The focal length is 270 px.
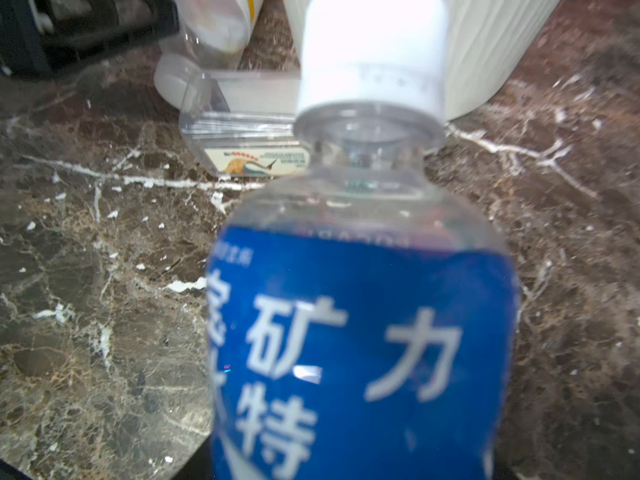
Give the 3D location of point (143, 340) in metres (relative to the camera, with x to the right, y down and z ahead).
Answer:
(-0.127, 0.068, 0.204)

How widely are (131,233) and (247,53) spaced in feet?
0.655

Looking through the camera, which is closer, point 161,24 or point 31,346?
point 161,24

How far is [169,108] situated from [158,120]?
1.5 cm

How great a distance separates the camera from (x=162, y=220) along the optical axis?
0.235 meters

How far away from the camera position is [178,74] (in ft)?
0.735

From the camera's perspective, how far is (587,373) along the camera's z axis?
6.30 inches

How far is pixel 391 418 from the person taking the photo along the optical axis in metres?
0.042

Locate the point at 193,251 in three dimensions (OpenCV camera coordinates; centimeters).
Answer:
(-9.9, 0.9, 22.2)

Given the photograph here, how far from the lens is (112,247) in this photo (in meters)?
0.232

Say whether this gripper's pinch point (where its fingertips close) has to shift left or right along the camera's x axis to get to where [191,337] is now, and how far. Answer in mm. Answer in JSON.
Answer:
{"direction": "left", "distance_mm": 98}

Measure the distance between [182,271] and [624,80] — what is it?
16.43 inches

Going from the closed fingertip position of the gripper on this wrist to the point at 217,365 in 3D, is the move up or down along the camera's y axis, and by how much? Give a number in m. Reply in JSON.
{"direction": "up", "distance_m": 0.031}

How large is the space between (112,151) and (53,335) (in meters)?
0.152

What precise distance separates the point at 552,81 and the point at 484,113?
7.5 cm

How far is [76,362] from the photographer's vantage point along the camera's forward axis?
0.671ft

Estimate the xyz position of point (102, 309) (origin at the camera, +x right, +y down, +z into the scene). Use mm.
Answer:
(-163, 50, 215)

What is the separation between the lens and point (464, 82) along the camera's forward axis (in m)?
0.195

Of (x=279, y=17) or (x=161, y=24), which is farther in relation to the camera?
(x=279, y=17)

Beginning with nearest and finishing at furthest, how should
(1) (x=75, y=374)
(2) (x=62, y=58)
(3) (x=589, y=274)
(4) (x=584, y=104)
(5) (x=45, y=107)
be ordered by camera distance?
(2) (x=62, y=58) < (3) (x=589, y=274) < (1) (x=75, y=374) < (4) (x=584, y=104) < (5) (x=45, y=107)

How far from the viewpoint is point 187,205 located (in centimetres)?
23.7

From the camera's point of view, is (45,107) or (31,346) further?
(45,107)

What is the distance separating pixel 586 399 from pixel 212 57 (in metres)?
0.387

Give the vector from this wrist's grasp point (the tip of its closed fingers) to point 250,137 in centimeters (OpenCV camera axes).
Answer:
(-5.3, -11.8, 9.7)

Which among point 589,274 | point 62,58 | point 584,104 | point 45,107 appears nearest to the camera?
point 62,58

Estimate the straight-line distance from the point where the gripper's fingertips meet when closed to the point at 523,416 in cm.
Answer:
14.8

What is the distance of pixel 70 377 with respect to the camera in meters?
0.201
